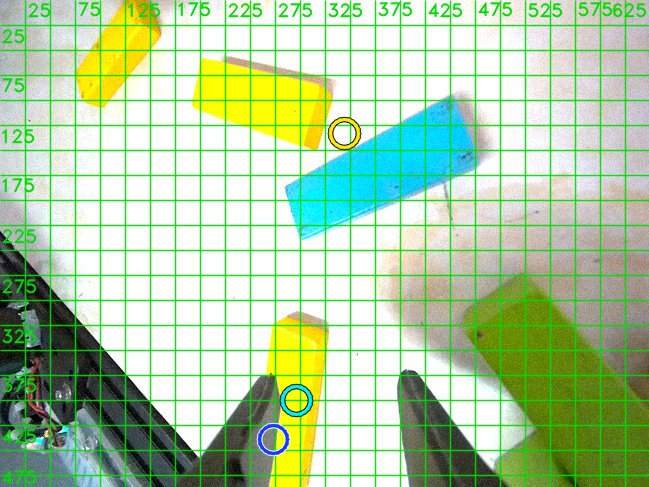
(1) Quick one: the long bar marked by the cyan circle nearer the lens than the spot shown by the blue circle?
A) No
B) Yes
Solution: A)
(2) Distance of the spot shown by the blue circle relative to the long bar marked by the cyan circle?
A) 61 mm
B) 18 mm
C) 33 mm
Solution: A)
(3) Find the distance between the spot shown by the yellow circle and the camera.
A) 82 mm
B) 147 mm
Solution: B)
